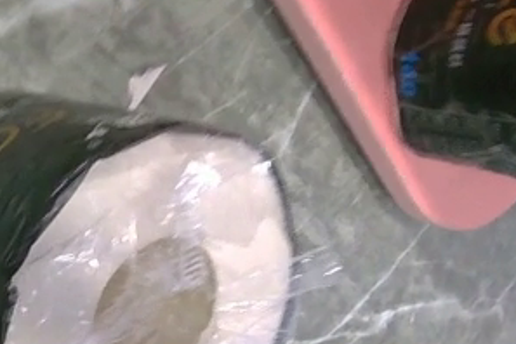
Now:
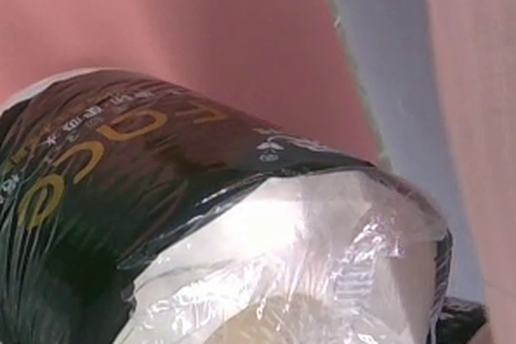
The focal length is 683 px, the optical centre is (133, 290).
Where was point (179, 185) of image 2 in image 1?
moved
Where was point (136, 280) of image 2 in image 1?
moved
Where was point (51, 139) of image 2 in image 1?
moved
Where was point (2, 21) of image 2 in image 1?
out of view
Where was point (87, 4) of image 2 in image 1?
out of view
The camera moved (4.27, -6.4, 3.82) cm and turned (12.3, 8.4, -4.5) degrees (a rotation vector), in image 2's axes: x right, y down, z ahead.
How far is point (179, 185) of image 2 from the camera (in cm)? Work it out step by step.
Same point in image 1: it moved, so can't triangulate
Depth ≈ 12.2 cm
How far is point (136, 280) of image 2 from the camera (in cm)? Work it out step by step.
Same point in image 1: it moved, so can't triangulate
Depth ≈ 11.5 cm
